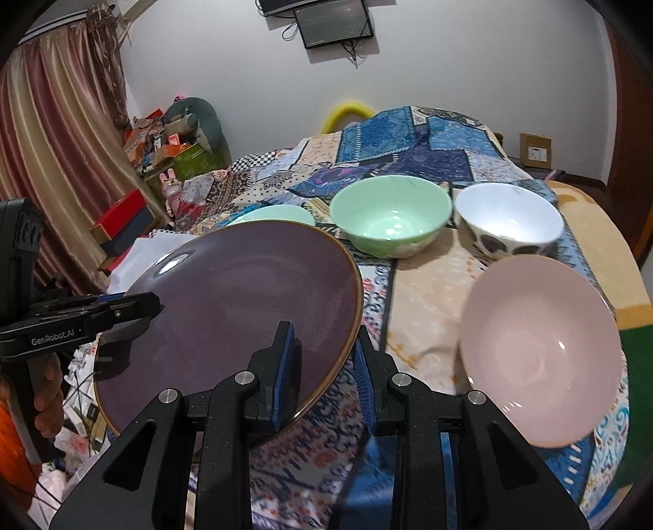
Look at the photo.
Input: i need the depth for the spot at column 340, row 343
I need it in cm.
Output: 10.8 centimeters
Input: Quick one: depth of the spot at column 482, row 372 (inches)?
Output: 6.3 inches
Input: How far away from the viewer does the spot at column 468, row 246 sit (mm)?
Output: 263 millimeters
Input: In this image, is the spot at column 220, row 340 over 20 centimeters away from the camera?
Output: no
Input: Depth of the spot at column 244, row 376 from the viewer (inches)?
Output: 3.0 inches
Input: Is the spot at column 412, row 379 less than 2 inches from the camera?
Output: no
